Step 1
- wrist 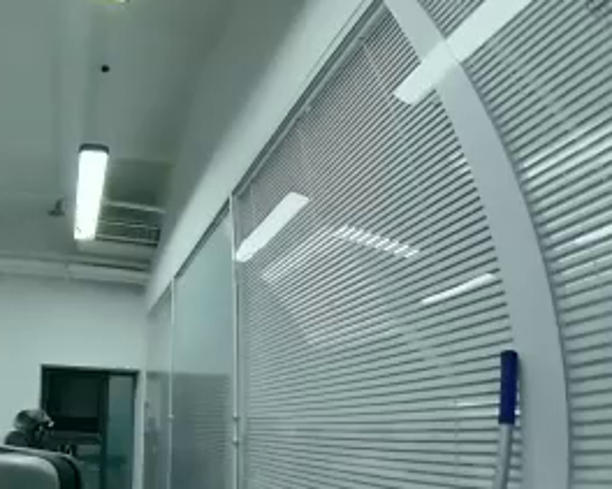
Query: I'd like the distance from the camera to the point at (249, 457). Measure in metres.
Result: 1.40
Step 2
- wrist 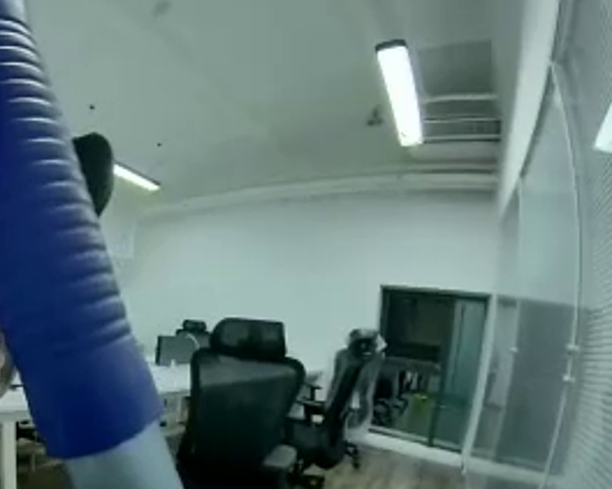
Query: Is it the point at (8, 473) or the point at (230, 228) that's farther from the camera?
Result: point at (230, 228)
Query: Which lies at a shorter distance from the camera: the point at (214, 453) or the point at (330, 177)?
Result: point at (214, 453)
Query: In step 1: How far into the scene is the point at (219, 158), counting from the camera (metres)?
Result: 2.42
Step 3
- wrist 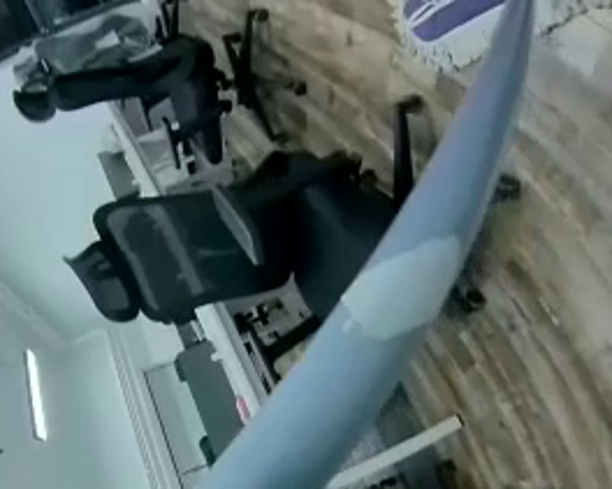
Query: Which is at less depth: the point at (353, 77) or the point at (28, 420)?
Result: point at (353, 77)
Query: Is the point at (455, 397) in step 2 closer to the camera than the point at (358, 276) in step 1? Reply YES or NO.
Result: NO
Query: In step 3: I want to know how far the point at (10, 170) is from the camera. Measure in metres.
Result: 3.01
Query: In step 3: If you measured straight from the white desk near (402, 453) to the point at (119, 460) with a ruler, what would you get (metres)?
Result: 4.49
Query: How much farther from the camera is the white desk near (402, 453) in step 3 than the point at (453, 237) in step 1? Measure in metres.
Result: 0.45
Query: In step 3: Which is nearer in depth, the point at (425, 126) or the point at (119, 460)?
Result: point at (425, 126)
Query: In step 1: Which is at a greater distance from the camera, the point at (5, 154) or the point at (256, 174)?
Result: point at (5, 154)
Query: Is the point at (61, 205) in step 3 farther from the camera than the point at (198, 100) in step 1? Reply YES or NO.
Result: YES
